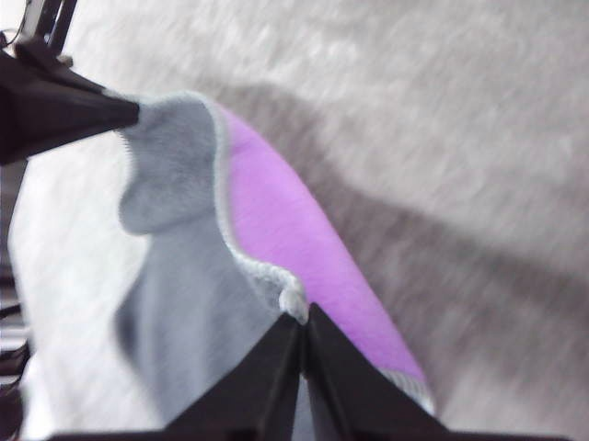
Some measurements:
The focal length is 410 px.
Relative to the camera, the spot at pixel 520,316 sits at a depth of 13 cm.
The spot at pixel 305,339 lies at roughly 11 cm from the camera.
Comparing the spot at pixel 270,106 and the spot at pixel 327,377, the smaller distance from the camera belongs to the spot at pixel 327,377.
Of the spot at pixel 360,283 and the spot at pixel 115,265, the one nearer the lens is the spot at pixel 360,283.
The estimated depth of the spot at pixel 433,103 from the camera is 17 cm.
